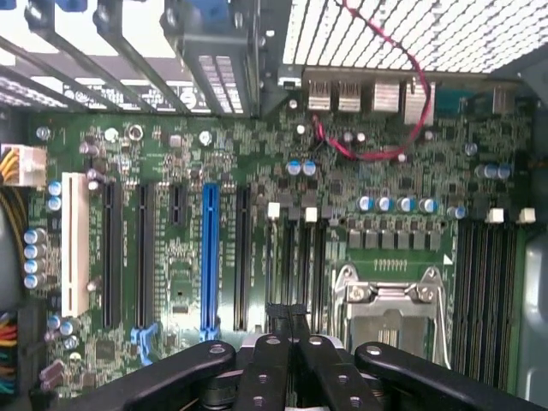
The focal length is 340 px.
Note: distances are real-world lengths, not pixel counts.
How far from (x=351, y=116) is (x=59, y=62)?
156 millimetres

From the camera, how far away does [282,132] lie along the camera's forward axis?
0.213 m

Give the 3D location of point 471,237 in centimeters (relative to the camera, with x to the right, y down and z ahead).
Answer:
(12.8, 1.8, 21.7)

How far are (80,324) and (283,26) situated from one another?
21.1 centimetres

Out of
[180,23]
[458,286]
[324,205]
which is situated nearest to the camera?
[180,23]

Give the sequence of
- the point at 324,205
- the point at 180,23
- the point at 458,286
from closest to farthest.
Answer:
the point at 180,23, the point at 324,205, the point at 458,286

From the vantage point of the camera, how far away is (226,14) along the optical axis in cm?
9.9

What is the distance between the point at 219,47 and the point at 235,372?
10.0 cm

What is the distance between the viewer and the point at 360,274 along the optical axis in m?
0.218

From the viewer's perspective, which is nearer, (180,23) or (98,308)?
(180,23)

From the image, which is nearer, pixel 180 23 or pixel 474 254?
pixel 180 23

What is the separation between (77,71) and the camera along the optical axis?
0.140 m

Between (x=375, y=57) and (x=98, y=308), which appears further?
(x=98, y=308)

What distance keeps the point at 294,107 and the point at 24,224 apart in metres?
0.182

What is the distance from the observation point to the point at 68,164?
0.686 feet

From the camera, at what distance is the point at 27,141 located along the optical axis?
0.681ft

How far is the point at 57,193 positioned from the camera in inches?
7.94

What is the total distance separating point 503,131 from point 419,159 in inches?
2.34

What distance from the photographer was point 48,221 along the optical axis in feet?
0.686

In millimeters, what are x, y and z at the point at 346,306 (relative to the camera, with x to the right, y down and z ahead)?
(46, 62, 214)

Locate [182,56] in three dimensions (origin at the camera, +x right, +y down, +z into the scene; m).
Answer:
(-0.032, -0.054, 0.118)

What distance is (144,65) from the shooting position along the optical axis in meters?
0.130

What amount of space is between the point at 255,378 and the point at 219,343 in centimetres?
2.3
